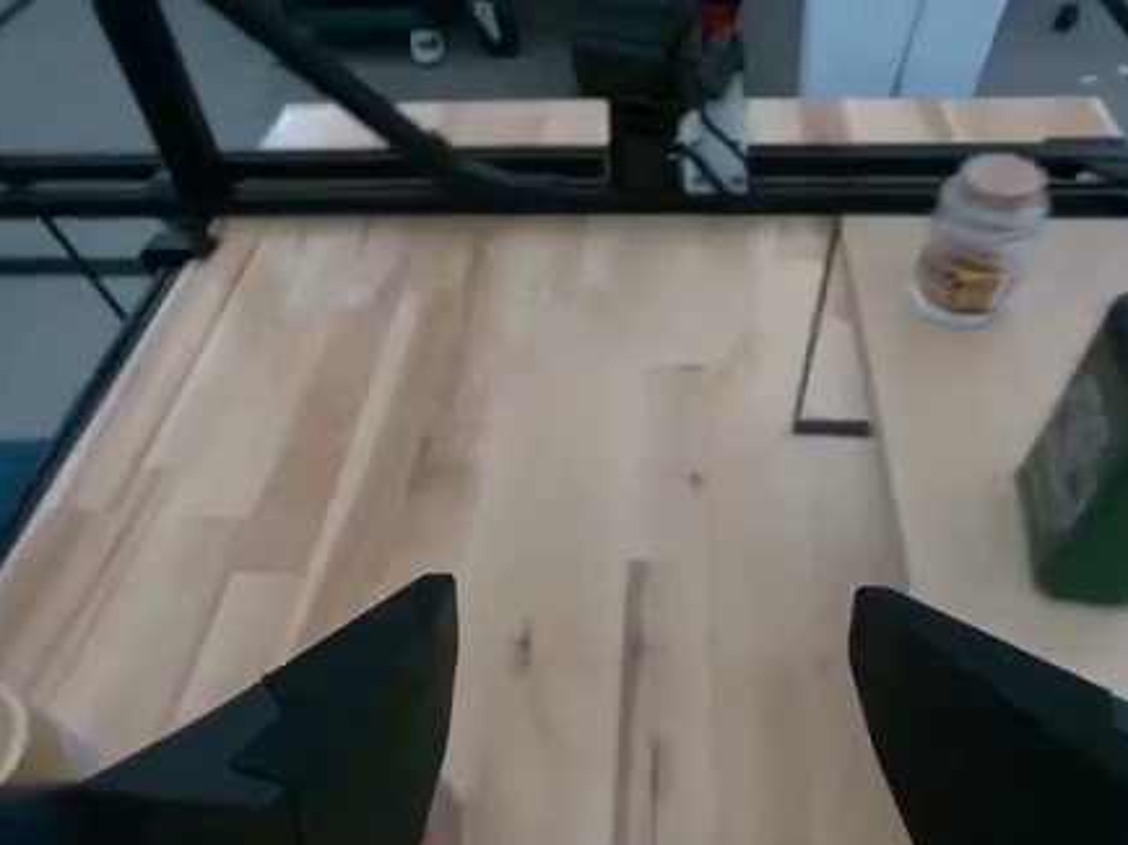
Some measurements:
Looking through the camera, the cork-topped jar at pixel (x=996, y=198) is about 31.9 cm away.
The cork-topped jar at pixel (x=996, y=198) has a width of 3.7 cm.
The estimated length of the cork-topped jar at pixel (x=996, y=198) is 6.7 cm.
